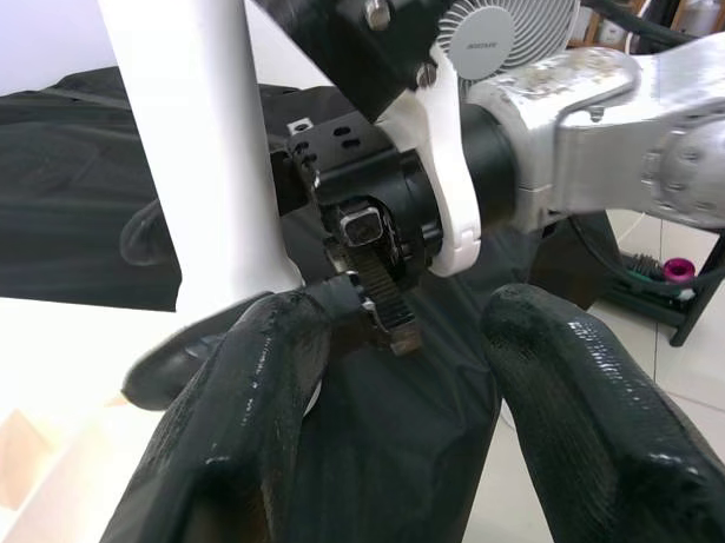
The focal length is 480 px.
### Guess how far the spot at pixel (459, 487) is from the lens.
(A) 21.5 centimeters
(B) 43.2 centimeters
(A)

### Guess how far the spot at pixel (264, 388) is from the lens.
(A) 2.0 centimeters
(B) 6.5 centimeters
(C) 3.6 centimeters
(B)

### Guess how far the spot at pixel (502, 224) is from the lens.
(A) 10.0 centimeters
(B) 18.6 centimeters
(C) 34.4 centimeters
(B)

